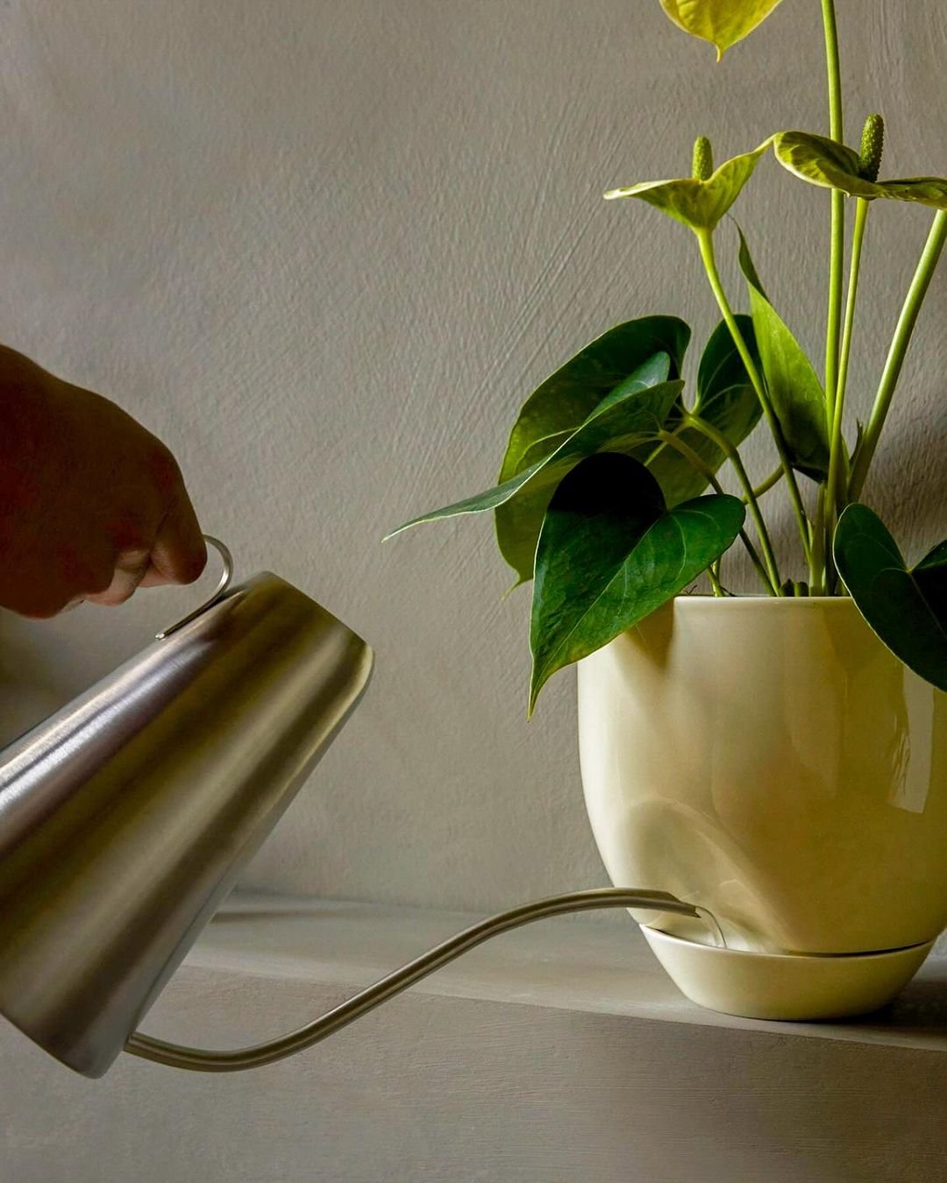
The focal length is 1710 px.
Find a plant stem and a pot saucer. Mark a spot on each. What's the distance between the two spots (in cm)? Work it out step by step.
Plant stem: at (835, 428), depth ≈ 73.4 cm
Pot saucer: at (784, 977), depth ≈ 71.4 cm
Difference in the image plane ≈ 23.2 cm
Depth difference = 73.4 − 71.4 = 2.0 cm
Distance = √(difference in the image plane² + depth difference²) = √(23.2² + 2.0²) = 23.3 cm
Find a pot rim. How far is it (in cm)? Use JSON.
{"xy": [763, 598], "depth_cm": 69.6}
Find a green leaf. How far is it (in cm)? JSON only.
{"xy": [551, 469], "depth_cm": 71.3}
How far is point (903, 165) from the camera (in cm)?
83.8
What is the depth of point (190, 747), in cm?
56.8
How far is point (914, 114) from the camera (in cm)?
83.5
